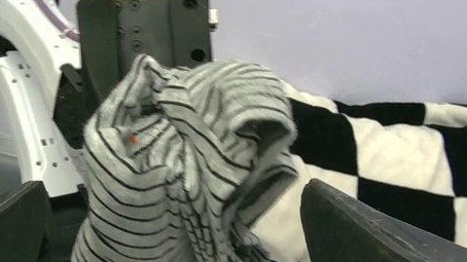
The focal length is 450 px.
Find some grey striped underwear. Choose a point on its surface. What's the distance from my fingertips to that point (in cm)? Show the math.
Where the fingertips would meet: at (171, 188), depth ≈ 14.9 cm
Grey striped underwear: at (192, 133), depth ≈ 15.2 cm
Ahead = object depth − fingertip depth = 15.2 − 14.9 = 0.3 cm
Right of the fingertips ≈ 0.7 cm
Down from the fingertips ≈ -1.8 cm
Straight-line distance = √(ahead² + right² + down²) = √(0.3² + 0.7² + (-1.8)²) = 2.0 cm
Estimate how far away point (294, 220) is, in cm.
56.1
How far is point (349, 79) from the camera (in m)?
0.736
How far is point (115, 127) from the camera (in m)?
0.159
